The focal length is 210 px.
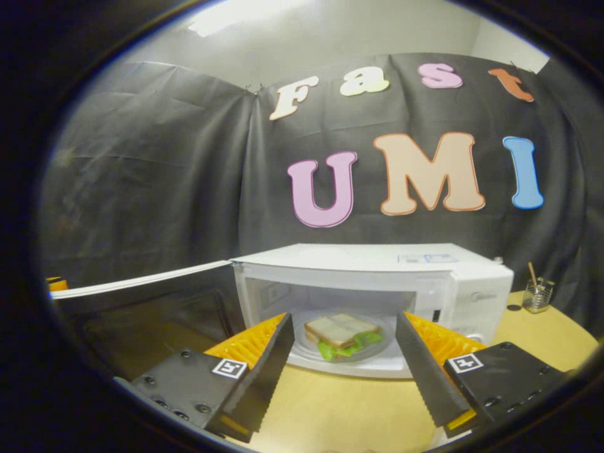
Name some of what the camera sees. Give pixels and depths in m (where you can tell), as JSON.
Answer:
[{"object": "microwave oven", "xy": [372, 283], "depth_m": 0.213}, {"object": "sandwich", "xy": [340, 330], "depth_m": 0.312}, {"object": "glass plate", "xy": [375, 348]}]

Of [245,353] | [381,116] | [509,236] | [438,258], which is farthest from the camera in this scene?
[381,116]

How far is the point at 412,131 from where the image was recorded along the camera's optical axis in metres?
0.55

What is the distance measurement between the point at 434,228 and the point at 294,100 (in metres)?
0.92

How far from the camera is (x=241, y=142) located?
920 millimetres

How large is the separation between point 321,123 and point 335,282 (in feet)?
2.50

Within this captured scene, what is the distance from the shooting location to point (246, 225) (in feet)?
3.06

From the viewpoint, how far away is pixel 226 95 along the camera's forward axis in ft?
2.42

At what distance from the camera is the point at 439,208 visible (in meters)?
0.53

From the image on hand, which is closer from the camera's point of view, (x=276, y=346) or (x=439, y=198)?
(x=276, y=346)

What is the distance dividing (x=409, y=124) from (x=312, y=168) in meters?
0.42

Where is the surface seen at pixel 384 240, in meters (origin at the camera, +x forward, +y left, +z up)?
(0.625, -0.269, -0.051)

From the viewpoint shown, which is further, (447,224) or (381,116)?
(381,116)

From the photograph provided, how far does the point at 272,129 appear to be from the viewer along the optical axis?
0.89 m

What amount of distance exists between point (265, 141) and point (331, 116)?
0.35 meters

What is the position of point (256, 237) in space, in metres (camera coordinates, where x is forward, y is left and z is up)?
(0.902, 0.209, -0.055)

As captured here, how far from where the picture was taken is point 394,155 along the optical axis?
59.1cm

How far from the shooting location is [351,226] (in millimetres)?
680
